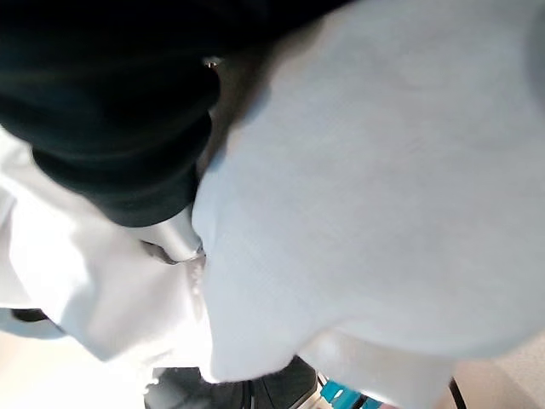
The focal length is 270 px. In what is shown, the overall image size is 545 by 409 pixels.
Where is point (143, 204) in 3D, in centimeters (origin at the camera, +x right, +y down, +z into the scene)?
(-2.9, -0.3, 6.7)

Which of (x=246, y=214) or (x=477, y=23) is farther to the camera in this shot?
(x=246, y=214)

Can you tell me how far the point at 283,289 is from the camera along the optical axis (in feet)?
0.211

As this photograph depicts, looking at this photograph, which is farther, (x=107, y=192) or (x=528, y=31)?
(x=107, y=192)

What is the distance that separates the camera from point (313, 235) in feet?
0.188

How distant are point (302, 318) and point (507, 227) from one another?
0.045 meters

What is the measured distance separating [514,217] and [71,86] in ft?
0.256

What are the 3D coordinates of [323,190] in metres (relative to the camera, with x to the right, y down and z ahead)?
(0.013, -0.006, 0.055)

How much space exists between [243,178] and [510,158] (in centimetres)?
4.9

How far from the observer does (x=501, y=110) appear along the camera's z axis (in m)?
0.043

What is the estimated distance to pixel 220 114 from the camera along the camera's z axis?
2.38 inches

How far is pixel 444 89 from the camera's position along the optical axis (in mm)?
45

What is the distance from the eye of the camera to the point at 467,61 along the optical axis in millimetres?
43

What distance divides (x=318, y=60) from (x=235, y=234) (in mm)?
40

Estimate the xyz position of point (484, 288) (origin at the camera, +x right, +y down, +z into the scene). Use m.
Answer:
(0.044, 0.014, 0.052)

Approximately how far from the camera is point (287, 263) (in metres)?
0.062

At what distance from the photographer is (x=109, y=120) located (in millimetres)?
47

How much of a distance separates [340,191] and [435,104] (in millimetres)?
21

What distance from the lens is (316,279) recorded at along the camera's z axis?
6.0 cm

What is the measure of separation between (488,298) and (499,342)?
0.013 metres
